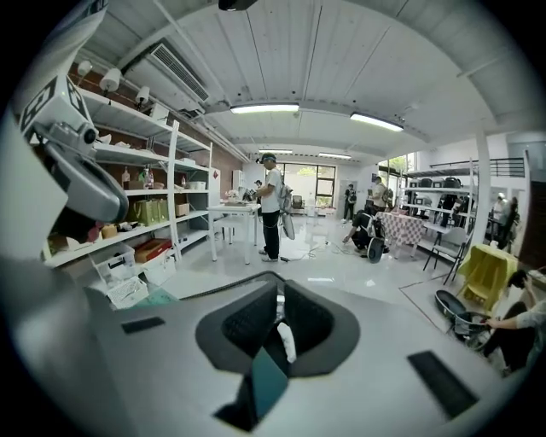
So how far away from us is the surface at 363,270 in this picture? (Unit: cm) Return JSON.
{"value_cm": 159.6}
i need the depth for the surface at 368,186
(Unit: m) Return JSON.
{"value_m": 4.868}
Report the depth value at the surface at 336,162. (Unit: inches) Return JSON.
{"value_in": 188.9}
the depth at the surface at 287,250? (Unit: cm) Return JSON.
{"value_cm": 232.7}
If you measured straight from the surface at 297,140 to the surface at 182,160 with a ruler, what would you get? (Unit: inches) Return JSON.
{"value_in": 140.2}
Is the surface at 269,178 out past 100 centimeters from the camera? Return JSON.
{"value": true}
